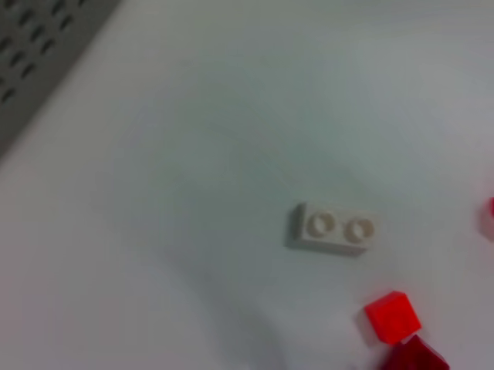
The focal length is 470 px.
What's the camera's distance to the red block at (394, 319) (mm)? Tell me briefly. 189 mm.
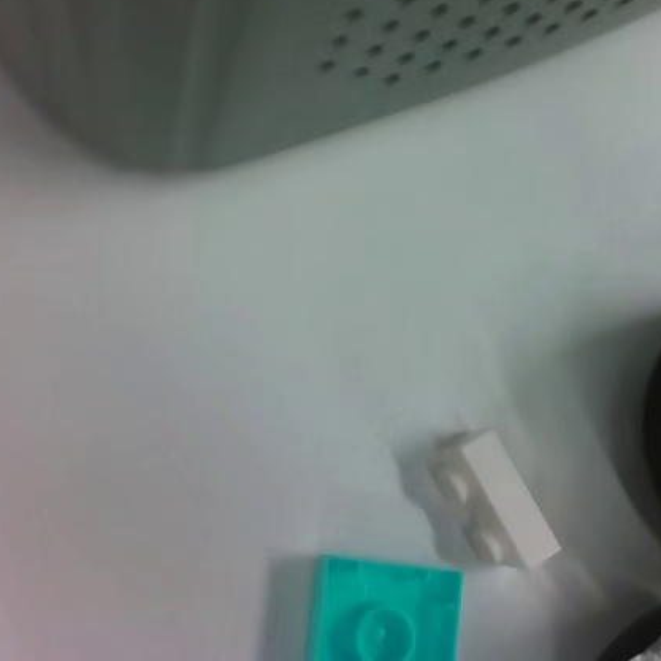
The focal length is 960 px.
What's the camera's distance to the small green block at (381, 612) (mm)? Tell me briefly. 212 mm.
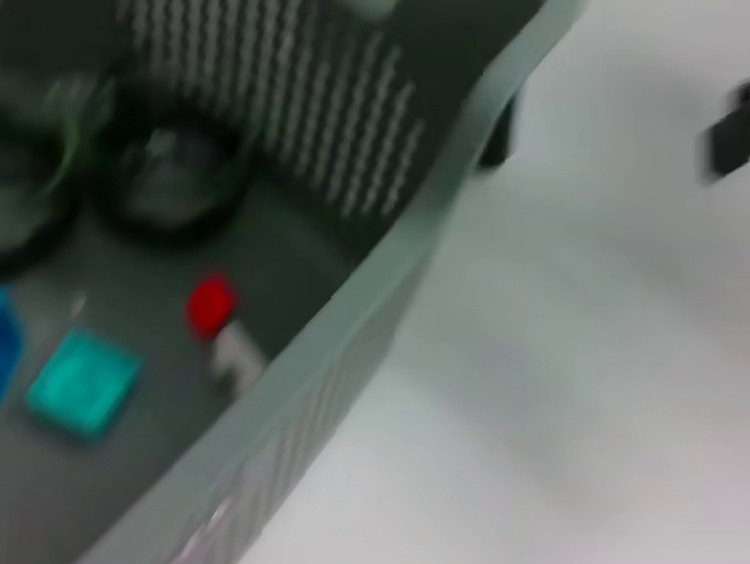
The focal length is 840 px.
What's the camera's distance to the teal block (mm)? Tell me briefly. 338 mm.
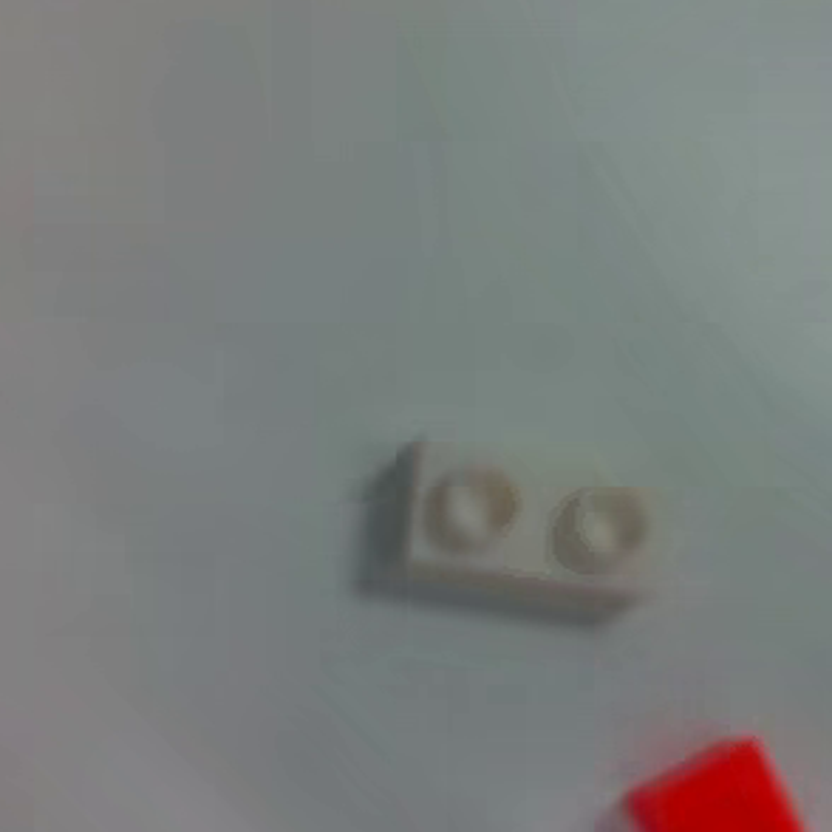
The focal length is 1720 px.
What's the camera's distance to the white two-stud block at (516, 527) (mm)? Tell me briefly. 201 mm.
